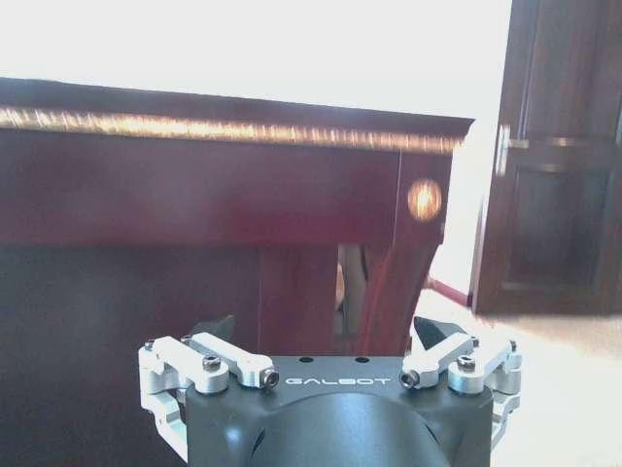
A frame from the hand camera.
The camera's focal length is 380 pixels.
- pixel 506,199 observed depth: 1.927 metres
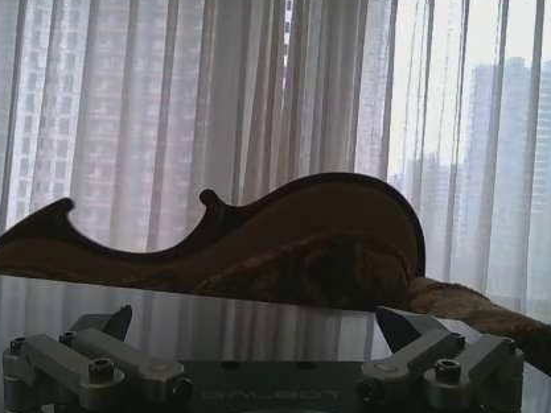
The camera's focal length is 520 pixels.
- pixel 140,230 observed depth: 2.486 metres
